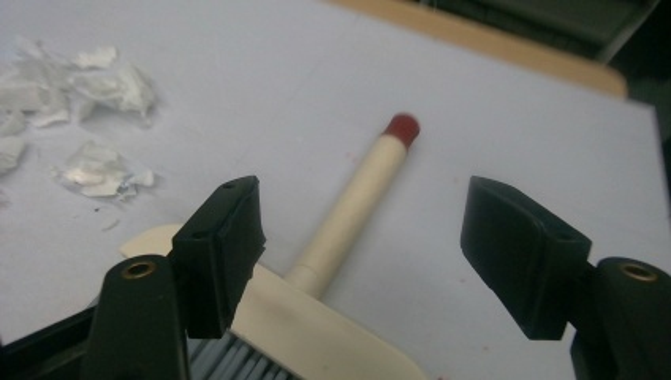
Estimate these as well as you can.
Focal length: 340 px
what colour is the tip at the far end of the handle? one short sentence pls The tip of the handle is dark red.
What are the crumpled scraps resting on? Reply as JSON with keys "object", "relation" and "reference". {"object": "crumpled scraps", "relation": "on", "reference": "table"}
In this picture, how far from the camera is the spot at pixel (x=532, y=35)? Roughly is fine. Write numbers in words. one thousand five hundred three millimetres
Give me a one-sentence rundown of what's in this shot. A two-fingered dark gripper is open over a cream hand brush on a pale tabletop, with crumpled white scraps off to the left.
